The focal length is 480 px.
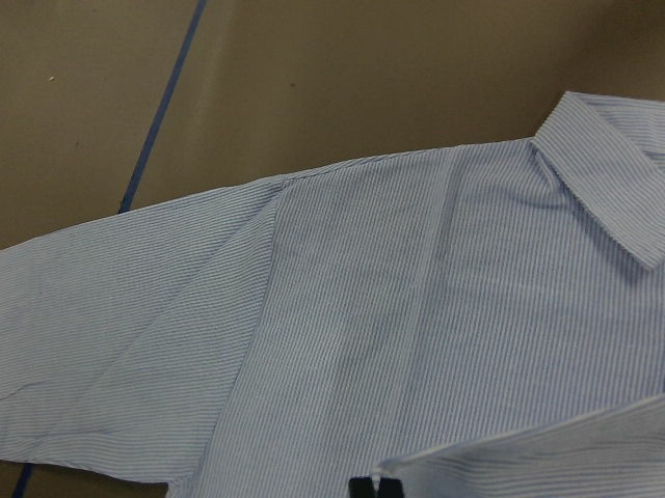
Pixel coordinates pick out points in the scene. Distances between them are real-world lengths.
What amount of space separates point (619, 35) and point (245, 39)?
290mm

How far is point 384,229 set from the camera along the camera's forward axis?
328 mm

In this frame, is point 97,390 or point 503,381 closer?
point 503,381

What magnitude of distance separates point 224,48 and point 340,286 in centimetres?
24.9

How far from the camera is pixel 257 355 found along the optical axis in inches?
12.86

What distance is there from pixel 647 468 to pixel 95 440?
34.3 centimetres

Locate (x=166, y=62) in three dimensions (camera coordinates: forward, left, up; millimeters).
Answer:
(442, 154, 170)

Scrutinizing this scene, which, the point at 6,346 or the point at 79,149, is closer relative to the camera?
the point at 6,346

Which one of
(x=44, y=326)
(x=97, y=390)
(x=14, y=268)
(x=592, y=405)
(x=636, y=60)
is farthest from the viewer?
(x=14, y=268)

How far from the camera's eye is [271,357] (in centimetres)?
32.3

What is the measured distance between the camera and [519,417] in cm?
26.8

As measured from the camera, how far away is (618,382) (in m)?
0.259

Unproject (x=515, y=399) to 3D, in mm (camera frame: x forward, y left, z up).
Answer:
(271, -103, -86)

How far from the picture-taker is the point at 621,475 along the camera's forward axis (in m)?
0.235

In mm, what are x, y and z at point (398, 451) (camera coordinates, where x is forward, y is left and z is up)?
(281, -38, -120)

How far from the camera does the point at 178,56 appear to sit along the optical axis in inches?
17.33

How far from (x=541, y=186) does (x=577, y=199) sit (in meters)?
0.022

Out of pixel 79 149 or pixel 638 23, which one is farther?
pixel 79 149

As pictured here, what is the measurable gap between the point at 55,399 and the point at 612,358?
38.1cm

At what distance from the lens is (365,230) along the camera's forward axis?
332mm

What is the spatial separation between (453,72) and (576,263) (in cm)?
16.3

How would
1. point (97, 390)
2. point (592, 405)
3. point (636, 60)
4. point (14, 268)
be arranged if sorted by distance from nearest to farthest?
point (592, 405) < point (636, 60) < point (97, 390) < point (14, 268)

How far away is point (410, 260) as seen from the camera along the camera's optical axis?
315 millimetres
